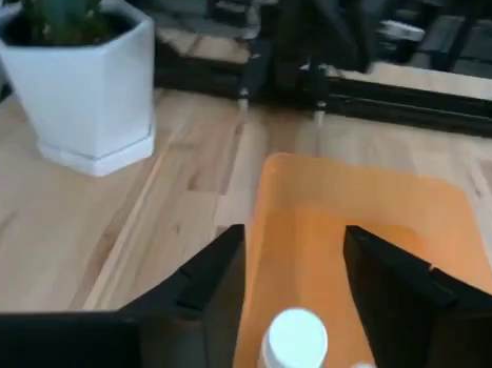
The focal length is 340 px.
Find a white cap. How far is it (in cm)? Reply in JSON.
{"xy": [295, 340], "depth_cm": 20.0}
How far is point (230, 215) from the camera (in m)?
0.35
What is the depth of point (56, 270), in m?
0.29
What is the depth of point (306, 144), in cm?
44.0
